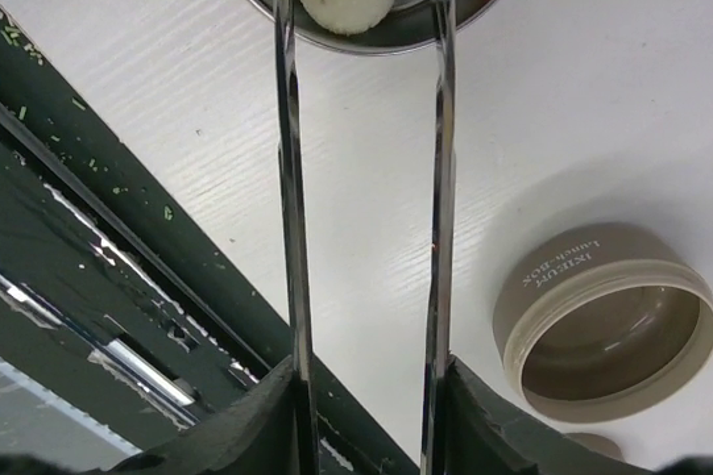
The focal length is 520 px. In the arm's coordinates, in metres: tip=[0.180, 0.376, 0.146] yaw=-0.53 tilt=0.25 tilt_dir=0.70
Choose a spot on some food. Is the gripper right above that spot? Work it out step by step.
Food: pixel (347, 11)
Spot straight below the gripper: (350, 173)
Error right in the picture ~ -0.001 m
Error up in the picture ~ 0.075 m
Picture right, in the arm's axes = (cos(yaw), sin(yaw)) = (cos(-0.53), sin(-0.53)) = (0.863, -0.506)
Picture up, in the arm's axes = (-sin(yaw), cos(yaw)) = (0.506, 0.863)
Move = error right * picture right + error up * picture up = -0.001 * (0.863, -0.506) + 0.075 * (0.506, 0.863) = (0.037, 0.065) m
New position = tip + move = (0.180, 0.376) + (0.037, 0.065) = (0.217, 0.441) m
Length of the move = sqrt(0.037**2 + 0.065**2) = 0.075 m
Lined up (within 0.02 m)? 0.075 >= 0.02, so no
